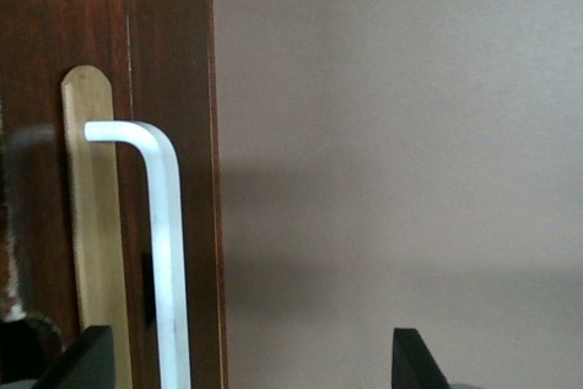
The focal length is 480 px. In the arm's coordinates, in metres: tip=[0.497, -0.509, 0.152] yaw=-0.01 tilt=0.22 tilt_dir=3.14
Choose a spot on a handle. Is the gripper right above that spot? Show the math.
Handle: at (169, 277)
Going straight down, the gripper lands at: (319, 243)
Error right in the picture ≈ -0.035 m
Error up in the picture ≈ 0.022 m, ignoring height (the point only appears below the landing spot because of the viewpoint)
Picture right, in the arm's axes = (cos(yaw), sin(yaw)) = (cos(-0.01), sin(-0.01)) = (1.000, -0.010)
Picture up, in the arm's axes = (-sin(yaw), cos(yaw)) = (0.010, 1.000)
Move = error right * picture right + error up * picture up = -0.035 * (1.000, -0.010) + 0.022 * (0.010, 1.000) = (-0.035, 0.022) m
New position = tip + move = (0.497, -0.509) + (-0.035, 0.022) = (0.462, -0.487) m
Length of the move = sqrt((-0.035)^2 + 0.022^2) = 0.041 m
Lined up (within 0.02 m)? 0.041 >= 0.02, so no
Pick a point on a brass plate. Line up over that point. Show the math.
Brass plate: at (95, 241)
Going straight down, the gripper lands at: (319, 243)
Error right in the picture ≈ -0.072 m
Error up in the picture ≈ 0.032 m
Picture right, in the arm's axes = (cos(yaw), sin(yaw)) = (cos(-0.01), sin(-0.01)) = (1.000, -0.010)
Picture up, in the arm's axes = (-sin(yaw), cos(yaw)) = (0.010, 1.000)
Move = error right * picture right + error up * picture up = -0.072 * (1.000, -0.010) + 0.032 * (0.010, 1.000) = (-0.072, 0.033) m
New position = tip + move = (0.497, -0.509) + (-0.072, 0.033) = (0.425, -0.476) m
Length of the move = sqrt((-0.072)^2 + 0.033^2) = 0.079 m
Lined up to begin with (within 0.02 m)? 0.079 >= 0.02, so no
